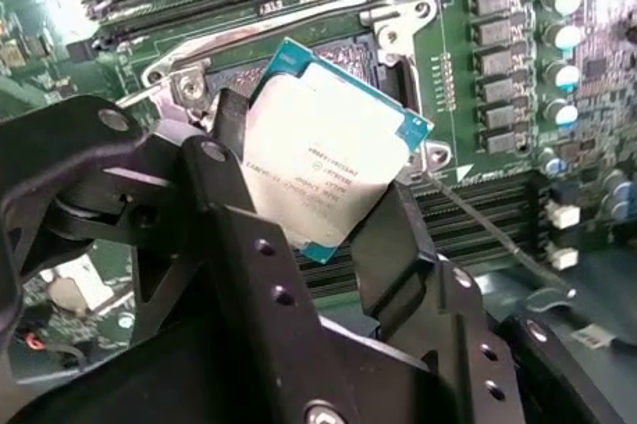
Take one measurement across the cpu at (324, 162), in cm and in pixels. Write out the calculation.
True span ≈ 4.4 cm
Opposite edges: (246, 114), (380, 196)
Span in pixels = sqrt((380 - 246)^2 + (196 - 114)^2) = 157 px
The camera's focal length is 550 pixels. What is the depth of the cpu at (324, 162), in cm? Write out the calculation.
Depth = focal length * true span / span in pixels = 550 * 4.4 / 157 = 15.4 cm
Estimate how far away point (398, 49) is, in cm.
18.6
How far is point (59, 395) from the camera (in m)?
0.063
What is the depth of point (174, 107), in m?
0.191
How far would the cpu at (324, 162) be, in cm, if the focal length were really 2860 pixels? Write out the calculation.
Depth = focal length * true span / span in pixels = 2860 * 4.4 / 157 = 80.2 cm
